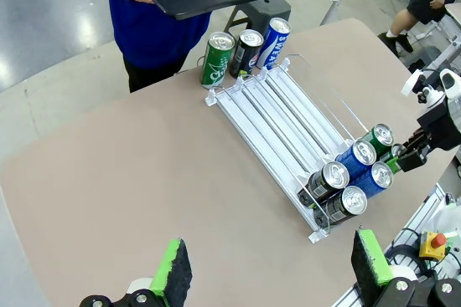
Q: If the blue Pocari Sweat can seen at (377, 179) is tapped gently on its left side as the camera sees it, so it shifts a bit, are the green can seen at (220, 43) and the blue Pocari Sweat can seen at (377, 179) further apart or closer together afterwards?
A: further apart
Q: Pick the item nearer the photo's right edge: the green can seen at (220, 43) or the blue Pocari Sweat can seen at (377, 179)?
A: the blue Pocari Sweat can
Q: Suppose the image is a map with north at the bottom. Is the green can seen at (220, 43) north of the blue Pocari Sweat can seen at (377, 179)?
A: no
